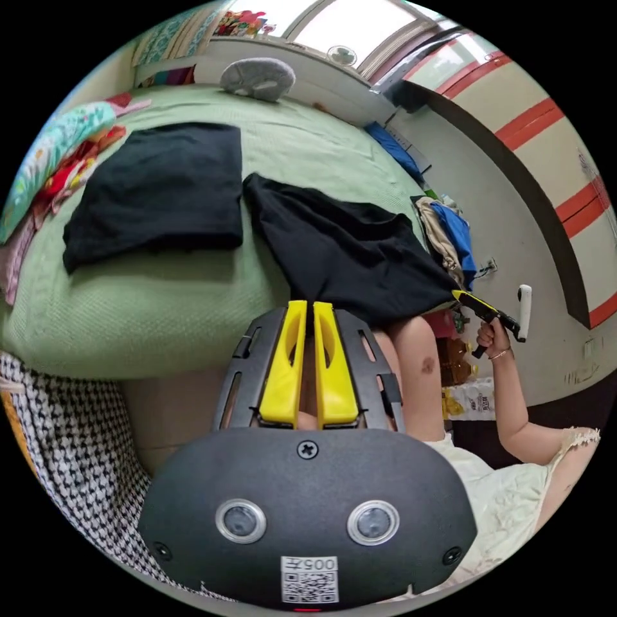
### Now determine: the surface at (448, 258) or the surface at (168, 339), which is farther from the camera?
The surface at (448, 258) is deeper.

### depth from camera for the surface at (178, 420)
I'd say 53.5 cm.

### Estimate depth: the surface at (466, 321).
109.8 cm from the camera.

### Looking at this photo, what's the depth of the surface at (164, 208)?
Somewhere near 20.1 cm.

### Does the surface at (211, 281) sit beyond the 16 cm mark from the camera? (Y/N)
Y

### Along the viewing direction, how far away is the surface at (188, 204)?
22.2 cm.

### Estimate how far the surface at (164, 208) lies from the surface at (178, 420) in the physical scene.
Straight line: 74.3 cm.

